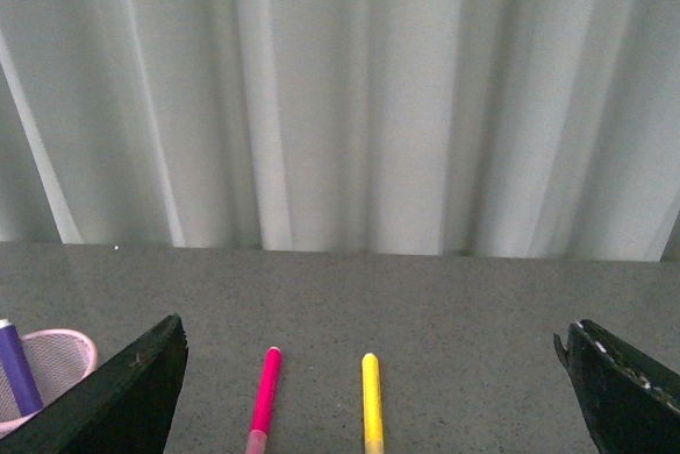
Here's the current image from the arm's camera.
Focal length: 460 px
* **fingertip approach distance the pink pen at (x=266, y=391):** 8 inches
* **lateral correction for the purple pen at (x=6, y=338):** left
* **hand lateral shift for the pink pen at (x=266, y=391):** 3 inches left
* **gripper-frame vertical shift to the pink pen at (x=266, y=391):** 11 inches down
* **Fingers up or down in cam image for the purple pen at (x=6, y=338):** down
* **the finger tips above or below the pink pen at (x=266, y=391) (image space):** above
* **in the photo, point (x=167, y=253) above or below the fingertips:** above
